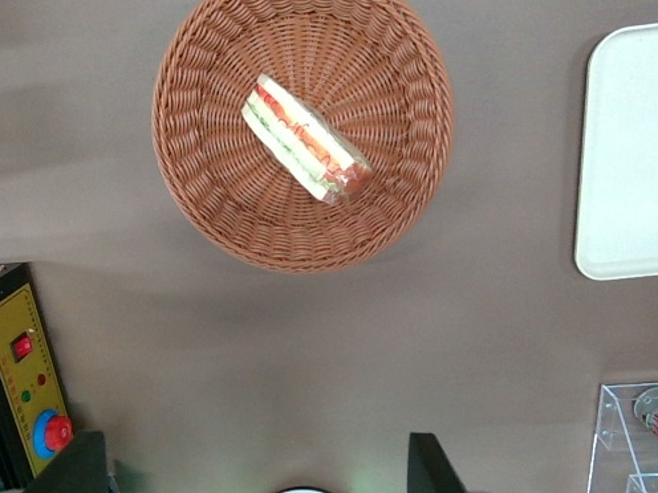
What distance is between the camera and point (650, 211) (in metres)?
0.59

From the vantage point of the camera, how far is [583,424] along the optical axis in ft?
2.22

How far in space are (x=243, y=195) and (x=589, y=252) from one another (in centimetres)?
39.9

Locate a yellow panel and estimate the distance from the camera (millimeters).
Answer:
[17,375], 559 millimeters

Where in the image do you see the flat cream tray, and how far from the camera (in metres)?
(656, 150), 0.570 metres

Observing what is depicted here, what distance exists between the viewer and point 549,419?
2.217ft

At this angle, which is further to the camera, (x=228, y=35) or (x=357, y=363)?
(x=357, y=363)

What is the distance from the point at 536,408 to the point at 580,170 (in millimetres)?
308

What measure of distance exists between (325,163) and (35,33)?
346 millimetres

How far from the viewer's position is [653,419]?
0.65 metres

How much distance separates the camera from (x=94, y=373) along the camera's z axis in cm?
65.1

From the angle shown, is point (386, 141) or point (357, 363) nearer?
point (386, 141)

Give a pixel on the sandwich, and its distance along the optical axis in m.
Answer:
[307,141], 0.465 m

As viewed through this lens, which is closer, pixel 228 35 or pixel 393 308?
pixel 228 35

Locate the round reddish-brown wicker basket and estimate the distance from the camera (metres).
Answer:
[203,176], 0.552 metres

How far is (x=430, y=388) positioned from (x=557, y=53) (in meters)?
0.41

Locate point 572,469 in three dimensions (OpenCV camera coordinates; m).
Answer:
(0.331, 0.305, 0.701)

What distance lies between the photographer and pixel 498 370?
0.65 m

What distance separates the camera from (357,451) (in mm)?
690

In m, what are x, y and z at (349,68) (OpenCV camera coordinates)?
(0.020, -0.178, 0.528)

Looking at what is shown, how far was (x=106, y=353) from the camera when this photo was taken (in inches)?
25.27
